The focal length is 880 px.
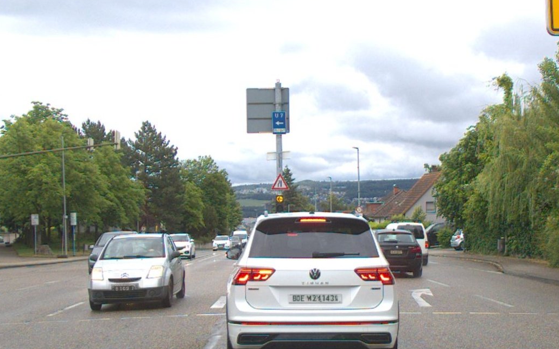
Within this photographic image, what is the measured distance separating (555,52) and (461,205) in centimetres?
2432

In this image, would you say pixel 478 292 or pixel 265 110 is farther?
pixel 265 110

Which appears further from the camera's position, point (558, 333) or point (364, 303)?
point (558, 333)

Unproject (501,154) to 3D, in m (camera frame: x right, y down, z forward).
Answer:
(9.66, -0.85, 38.02)

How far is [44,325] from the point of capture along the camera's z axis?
1496 cm

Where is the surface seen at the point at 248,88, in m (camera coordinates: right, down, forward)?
(-1.42, -3.83, 41.19)

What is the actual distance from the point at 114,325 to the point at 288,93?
89.6 feet

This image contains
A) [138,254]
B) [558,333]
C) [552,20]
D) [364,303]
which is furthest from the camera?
[138,254]

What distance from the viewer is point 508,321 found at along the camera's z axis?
46.7 feet

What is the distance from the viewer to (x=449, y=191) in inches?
2089

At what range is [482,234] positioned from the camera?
160ft

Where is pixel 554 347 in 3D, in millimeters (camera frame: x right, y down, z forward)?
(3549, 2128, 11114)

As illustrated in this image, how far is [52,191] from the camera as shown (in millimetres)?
63130

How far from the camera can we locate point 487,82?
4604 centimetres

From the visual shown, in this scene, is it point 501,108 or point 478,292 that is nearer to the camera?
point 478,292

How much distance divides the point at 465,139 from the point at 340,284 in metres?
46.0

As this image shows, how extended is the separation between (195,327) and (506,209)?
28072mm

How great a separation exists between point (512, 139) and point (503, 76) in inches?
306

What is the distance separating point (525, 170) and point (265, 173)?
38.5 feet

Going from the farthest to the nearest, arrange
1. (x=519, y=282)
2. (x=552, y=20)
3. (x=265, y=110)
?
(x=265, y=110) → (x=519, y=282) → (x=552, y=20)

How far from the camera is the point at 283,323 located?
845 cm

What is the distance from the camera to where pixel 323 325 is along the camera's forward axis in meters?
8.44

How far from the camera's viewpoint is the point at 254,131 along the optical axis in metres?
41.1
